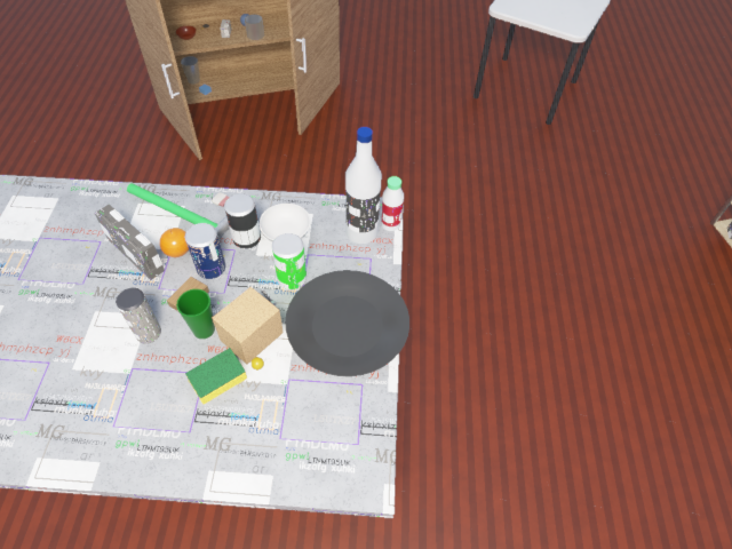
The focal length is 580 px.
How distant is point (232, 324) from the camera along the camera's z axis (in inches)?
43.96

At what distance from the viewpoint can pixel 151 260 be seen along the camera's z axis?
4.084 ft

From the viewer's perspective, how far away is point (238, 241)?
4.327 feet

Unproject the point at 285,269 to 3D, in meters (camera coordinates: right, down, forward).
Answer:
(-0.169, -0.011, 1.213)

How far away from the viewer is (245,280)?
128.8 centimetres

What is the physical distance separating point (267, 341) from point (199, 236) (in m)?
0.262

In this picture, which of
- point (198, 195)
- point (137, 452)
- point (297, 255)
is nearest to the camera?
point (137, 452)

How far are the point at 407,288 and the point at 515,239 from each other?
0.515m

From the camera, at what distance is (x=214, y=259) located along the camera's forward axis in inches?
48.75

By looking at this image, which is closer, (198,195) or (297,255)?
(297,255)

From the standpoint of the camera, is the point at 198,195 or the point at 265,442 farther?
the point at 198,195

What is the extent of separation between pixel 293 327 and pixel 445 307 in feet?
3.510

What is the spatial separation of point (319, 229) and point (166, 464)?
61.9 centimetres

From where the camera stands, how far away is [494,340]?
6.865 feet

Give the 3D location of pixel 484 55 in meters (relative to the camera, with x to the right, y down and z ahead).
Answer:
(0.551, -1.021, 2.714)

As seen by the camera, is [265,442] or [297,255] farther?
[297,255]

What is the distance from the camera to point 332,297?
1.262m

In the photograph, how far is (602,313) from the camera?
7.123 feet

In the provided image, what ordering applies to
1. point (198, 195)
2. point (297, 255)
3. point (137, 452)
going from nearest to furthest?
point (137, 452) → point (297, 255) → point (198, 195)

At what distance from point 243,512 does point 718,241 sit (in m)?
2.104

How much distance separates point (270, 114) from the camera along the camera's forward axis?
2799 mm

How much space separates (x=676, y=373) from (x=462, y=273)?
81.6cm

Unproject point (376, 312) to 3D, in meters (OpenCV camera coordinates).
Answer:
(0.023, 0.082, 1.243)
